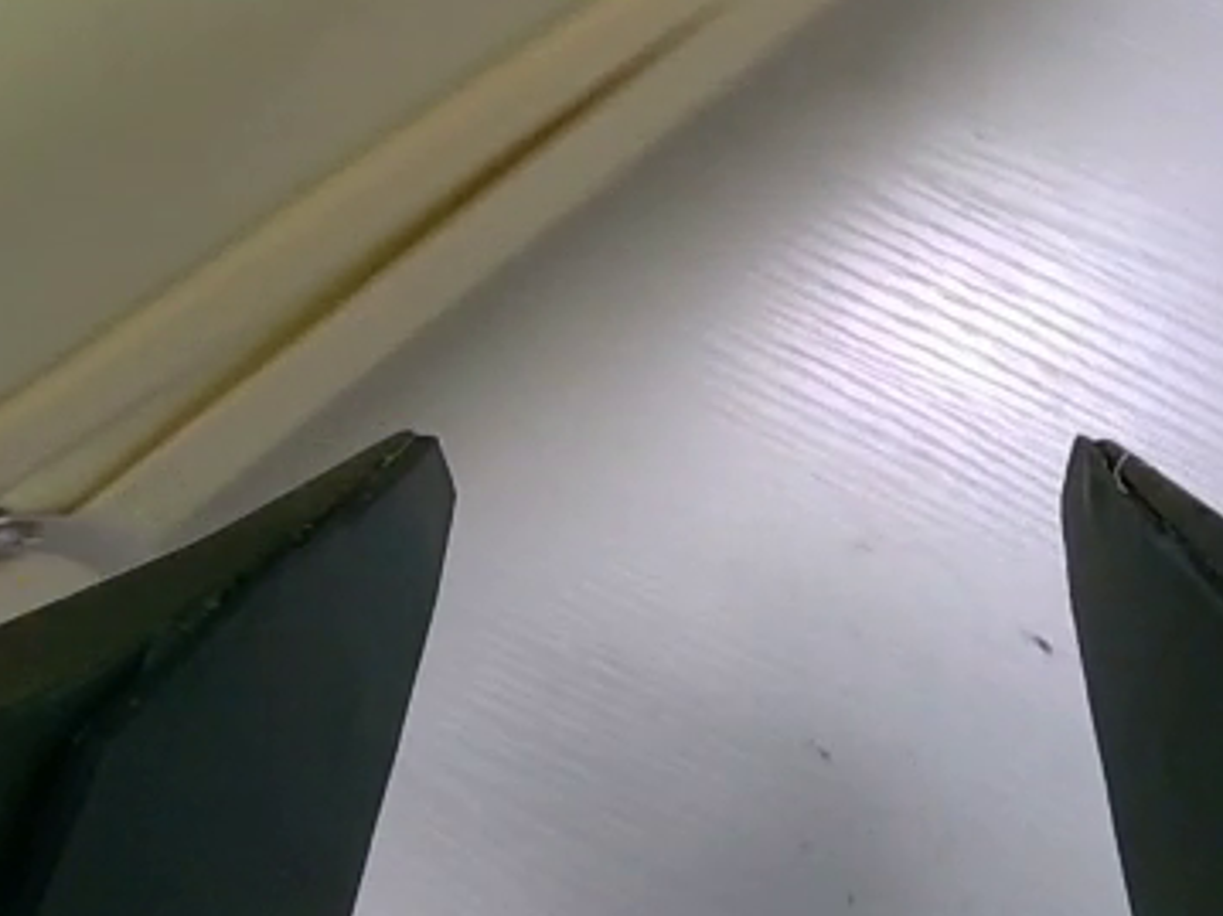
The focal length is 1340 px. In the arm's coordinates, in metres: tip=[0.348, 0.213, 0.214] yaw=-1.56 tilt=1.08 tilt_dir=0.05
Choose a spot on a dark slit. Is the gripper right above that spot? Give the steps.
Dark slit: pixel (570, 117)
Where the gripper would land: (843, 530)
Offset right in the image ≈ -0.049 m
Offset up in the image ≈ 0.077 m
Image right, in the arm's axes = (cos(yaw), sin(yaw)) = (cos(-1.56), sin(-1.56)) = (0.011, -1.000)
Image up, in the arm's axes = (-sin(yaw), cos(yaw)) = (1.000, 0.011)
Move = offset right · image right + offset up · image up = -0.049 · (0.011, -1.000) + 0.077 · (1.000, 0.011) = (0.076, 0.050) m
Target = tip + move = (0.348, 0.213) + (0.076, 0.050) = (0.424, 0.263) m
Length of the move = √(0.076² + 0.050²) = 0.091 m
Lined up (within 0.02 m)? 0.091 ≥ 0.02, so no
